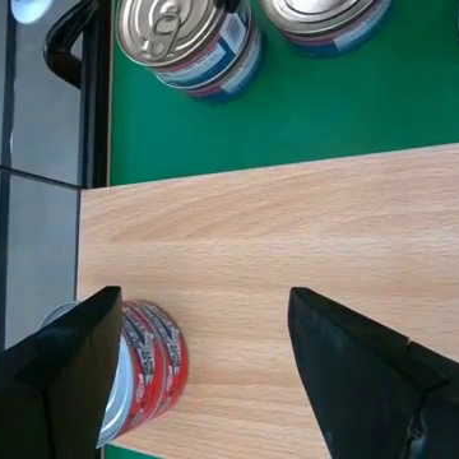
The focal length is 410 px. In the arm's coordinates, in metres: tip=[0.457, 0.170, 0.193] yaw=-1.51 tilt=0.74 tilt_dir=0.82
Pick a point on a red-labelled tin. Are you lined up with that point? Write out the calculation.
Red-labelled tin: at (148, 364)
Spot straight below the gripper: (332, 302)
Error right in the picture: about -0.091 m
Error up in the picture: about -0.035 m
Picture right, in the arm's axes = (cos(yaw), sin(yaw)) = (cos(-1.51), sin(-1.51)) = (0.061, -0.998)
Picture up, in the arm's axes = (-sin(yaw), cos(yaw)) = (0.998, 0.061)
Move = error right * picture right + error up * picture up = -0.091 * (0.061, -0.998) + (-0.035) * (0.998, 0.061) = (-0.040, 0.089) m
Goal = tip + move = (0.457, 0.170) + (-0.040, 0.089) = (0.417, 0.259) m
Distance to move = sqrt((-0.040)^2 + 0.089^2) = 0.098 m
Lined up (within 0.02 m)? 0.098 >= 0.02, so no
